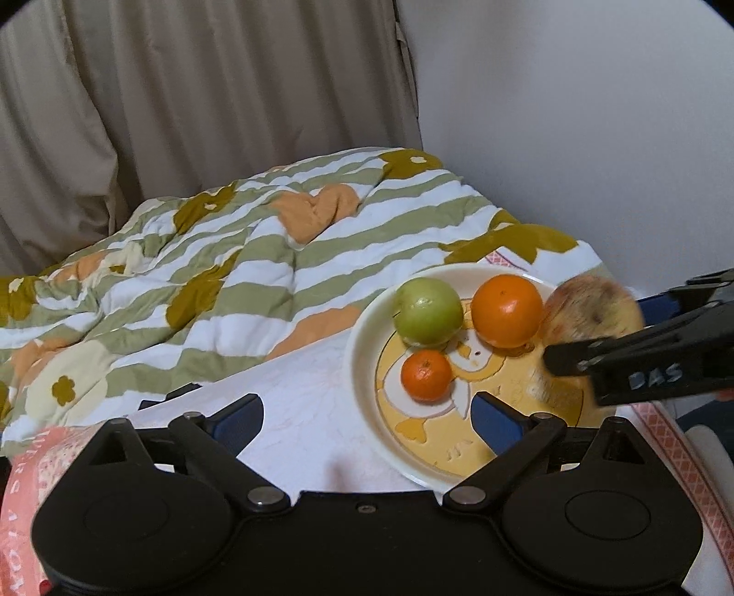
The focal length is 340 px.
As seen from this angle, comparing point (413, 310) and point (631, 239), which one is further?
point (631, 239)

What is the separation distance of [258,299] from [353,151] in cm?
81.0

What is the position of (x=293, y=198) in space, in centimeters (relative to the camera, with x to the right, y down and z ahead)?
(-18.2, -30.2, 80.3)

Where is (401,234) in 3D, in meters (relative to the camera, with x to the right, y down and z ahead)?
(0.072, -0.179, 0.707)

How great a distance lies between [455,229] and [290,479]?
24.26 inches

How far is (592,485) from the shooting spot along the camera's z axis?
56 millimetres

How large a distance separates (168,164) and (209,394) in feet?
3.735

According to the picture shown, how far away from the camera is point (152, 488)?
0.055 meters

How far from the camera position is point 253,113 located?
1.026m

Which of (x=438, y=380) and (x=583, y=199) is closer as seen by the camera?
(x=438, y=380)

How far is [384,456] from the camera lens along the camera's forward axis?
0.187 m

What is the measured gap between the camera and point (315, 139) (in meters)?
1.206

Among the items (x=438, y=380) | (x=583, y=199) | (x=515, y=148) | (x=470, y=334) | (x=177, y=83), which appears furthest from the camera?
(x=177, y=83)

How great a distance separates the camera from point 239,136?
1.078 metres

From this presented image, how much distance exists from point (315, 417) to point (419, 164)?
2.912ft

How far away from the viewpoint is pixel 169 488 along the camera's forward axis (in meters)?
0.056

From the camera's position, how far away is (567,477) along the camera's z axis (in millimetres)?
61

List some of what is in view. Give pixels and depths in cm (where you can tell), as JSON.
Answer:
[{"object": "mandarin", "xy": [426, 375], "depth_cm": 22.5}, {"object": "cloth", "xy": [55, 466]}, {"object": "plate", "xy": [367, 348], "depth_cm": 26.0}, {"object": "quilt", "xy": [229, 256]}]
